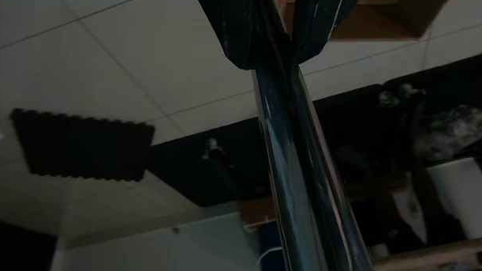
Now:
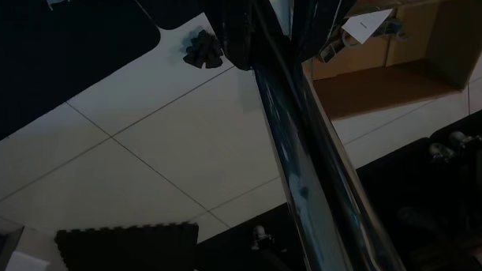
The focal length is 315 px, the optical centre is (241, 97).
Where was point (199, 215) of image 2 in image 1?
[158, 118]
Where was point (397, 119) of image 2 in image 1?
[358, 61]
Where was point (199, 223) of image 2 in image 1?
[156, 125]
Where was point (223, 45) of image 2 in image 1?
on the gripper
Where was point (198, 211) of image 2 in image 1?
[156, 114]
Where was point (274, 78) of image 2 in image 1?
on the gripper
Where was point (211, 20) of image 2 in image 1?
on the gripper
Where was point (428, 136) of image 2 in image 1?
[381, 83]
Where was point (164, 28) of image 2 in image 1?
out of view
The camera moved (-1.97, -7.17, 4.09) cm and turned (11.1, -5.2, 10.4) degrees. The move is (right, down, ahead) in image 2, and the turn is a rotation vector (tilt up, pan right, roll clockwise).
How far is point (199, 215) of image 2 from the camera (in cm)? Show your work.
Same point in image 1: (158, 118)
Lens distortion: small
With the camera's turn undone = (158, 118) rotated by (-11.1, 5.2, -10.4) degrees = (196, 192)
Disparity in y = 192 - 215 = -23 px
Pixels from centre = 192 - 97 = 95 px
Depth = (focal length * move down - pixels from centre * move ahead) / disparity = (315 * (-7.17) - 95 * 4.09) / (-23) = (-2258.55 - 388.55) / (-23) = -2647.1 / (-23) = 115.1 cm
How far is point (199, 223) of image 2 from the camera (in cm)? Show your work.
Same point in image 1: (156, 125)
Lens distortion: small
With the camera's turn undone = (156, 125) rotated by (-11.1, 5.2, -10.4) degrees = (195, 200)
Disparity in y = 200 - 223 = -23 px
Pixels from centre = 200 - 97 = 103 px
Depth = (focal length * move down - pixels from centre * move ahead) / disparity = (315 * (-7.17) - 103 * 4.09) / (-23) = (-2258.55 - 421.27) / (-23) = -2679.82 / (-23) = 116.5 cm
